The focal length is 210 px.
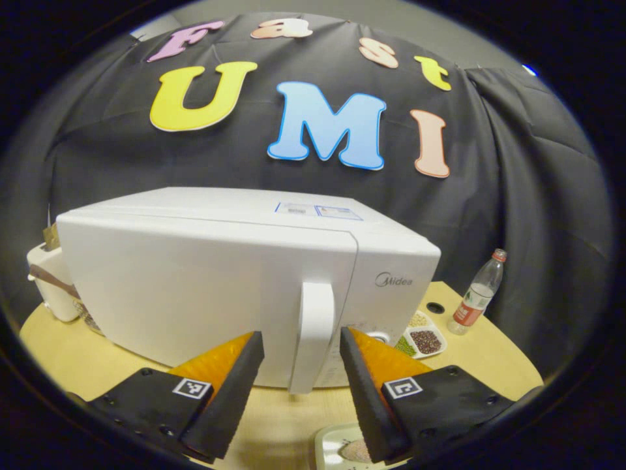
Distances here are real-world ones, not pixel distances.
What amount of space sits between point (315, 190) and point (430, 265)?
0.504 metres

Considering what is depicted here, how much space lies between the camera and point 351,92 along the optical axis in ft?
1.731

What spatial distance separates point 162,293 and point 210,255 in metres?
0.071

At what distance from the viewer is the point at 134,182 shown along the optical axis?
17.12 inches

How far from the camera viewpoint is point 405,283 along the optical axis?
0.147m

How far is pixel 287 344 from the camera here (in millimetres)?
166

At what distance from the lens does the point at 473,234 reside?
67.4 cm

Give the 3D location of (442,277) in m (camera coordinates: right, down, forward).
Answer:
(0.524, 0.190, 0.708)

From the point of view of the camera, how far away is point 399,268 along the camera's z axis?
141 mm

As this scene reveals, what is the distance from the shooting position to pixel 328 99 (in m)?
0.527

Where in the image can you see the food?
(355,450)

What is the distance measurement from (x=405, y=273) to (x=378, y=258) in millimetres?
29

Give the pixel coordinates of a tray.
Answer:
[328, 450]

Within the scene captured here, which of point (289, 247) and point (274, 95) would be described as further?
point (274, 95)

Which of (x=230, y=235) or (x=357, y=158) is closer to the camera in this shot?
(x=230, y=235)

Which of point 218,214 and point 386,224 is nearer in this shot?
point 218,214

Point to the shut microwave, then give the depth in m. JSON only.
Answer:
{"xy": [197, 287], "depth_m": 0.136}

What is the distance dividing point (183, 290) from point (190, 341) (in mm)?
82

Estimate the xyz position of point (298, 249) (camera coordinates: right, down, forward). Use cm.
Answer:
(-0.9, 1.0, 13.1)

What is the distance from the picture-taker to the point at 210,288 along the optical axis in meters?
0.137
